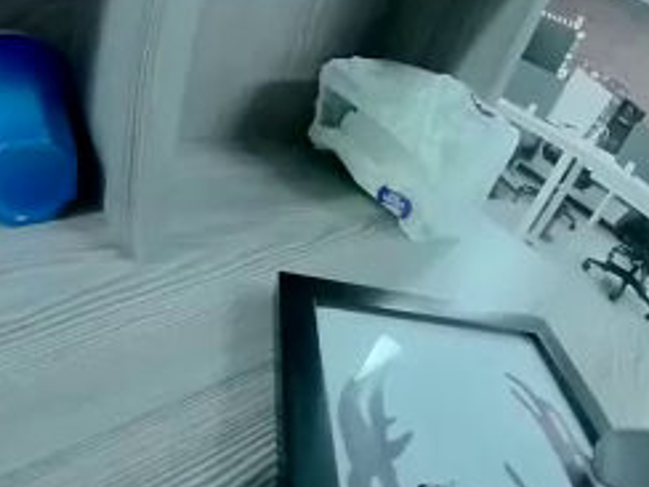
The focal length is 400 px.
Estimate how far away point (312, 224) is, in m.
0.239
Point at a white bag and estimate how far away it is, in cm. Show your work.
Location: (418, 142)
Endpoints: (361, 184), (450, 79)
Span in pixels = √((450 - 361)² + (184 - 79)²) = 138 px
Real span ≈ 9.2 cm
Depth = focal length × real span / span in pixels = 400 × 9.2 / 138 = 26.7 cm
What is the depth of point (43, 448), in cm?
9.4
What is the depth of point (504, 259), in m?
0.308
